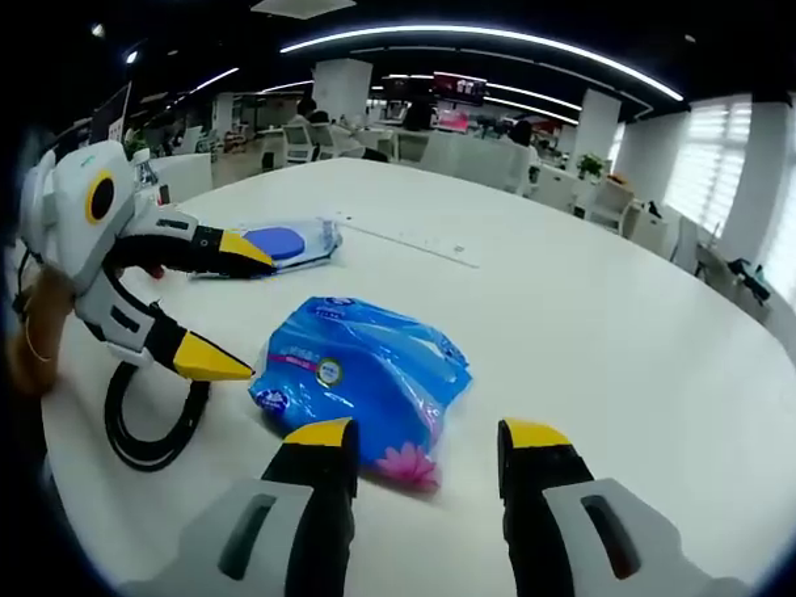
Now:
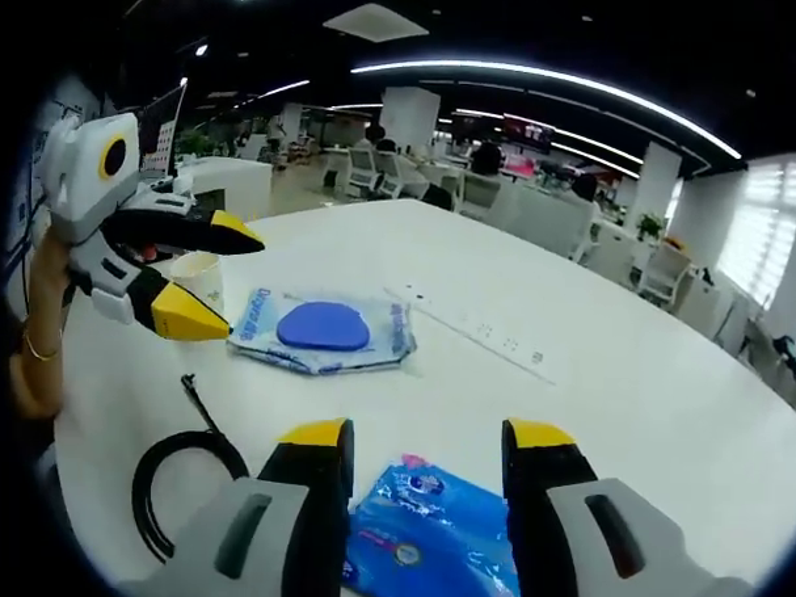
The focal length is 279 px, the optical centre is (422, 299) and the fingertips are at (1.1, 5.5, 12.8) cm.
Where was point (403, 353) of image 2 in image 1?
[331, 249]
